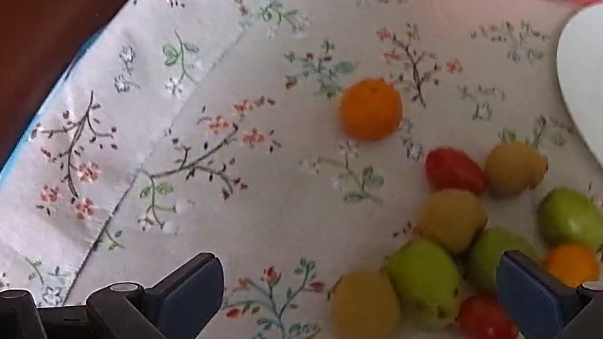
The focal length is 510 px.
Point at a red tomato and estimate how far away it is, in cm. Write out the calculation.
Pixel: (449, 169)
Opposite edges: (425, 167), (484, 173)
Apparent size = sqrt((484 - 425)**2 + (173 - 167)**2) = 59 px
Real size ~ 2.7 cm
Distance = focal length * real size / apparent size = 510 * 2.7 / 59 = 23.3 cm
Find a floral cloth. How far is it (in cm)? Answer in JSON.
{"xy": [194, 131], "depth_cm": 24.4}
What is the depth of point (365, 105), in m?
0.24
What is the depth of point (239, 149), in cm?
23.9
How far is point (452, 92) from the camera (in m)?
0.27
